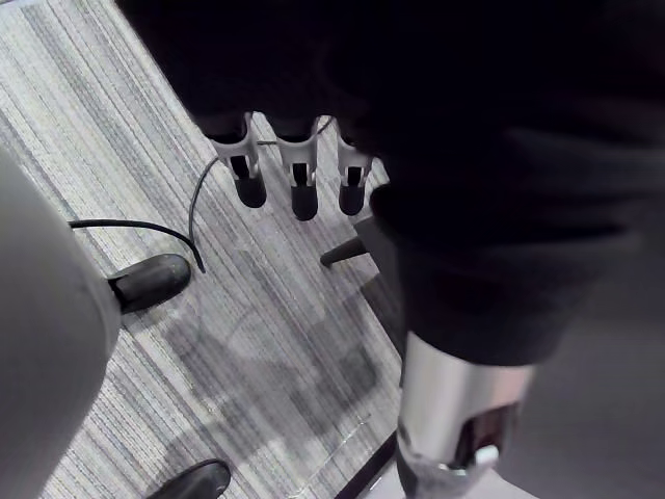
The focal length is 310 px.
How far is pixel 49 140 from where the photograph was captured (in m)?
0.483

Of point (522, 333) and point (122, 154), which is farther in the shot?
point (122, 154)

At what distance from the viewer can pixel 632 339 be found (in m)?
0.234

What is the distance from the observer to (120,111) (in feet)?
1.724

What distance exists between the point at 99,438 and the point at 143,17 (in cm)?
63.8

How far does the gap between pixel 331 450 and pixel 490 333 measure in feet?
2.342

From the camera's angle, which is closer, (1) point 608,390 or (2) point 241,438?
(1) point 608,390

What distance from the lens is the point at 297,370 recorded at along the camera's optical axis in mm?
633

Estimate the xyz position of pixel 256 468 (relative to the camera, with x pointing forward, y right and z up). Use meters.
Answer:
(0.586, -0.160, -0.387)

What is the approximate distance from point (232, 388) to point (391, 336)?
1.177 ft

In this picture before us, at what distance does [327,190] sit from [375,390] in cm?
46.0

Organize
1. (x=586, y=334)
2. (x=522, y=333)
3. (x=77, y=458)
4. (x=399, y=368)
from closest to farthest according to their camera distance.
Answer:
(x=522, y=333) < (x=586, y=334) < (x=77, y=458) < (x=399, y=368)

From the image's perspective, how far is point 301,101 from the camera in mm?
69

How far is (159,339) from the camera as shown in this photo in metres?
0.531

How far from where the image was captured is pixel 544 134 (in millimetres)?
43

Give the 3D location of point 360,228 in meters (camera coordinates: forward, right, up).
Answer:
(0.439, 0.025, 0.044)

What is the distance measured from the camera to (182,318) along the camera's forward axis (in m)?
0.549

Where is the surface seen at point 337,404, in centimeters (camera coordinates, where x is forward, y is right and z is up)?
(66.6, -1.1, -30.6)

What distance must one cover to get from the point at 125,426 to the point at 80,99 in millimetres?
532

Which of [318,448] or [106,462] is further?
[318,448]

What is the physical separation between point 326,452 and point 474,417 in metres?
0.696

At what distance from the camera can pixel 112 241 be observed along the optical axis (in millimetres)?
511

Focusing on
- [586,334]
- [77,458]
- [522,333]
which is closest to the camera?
[522,333]
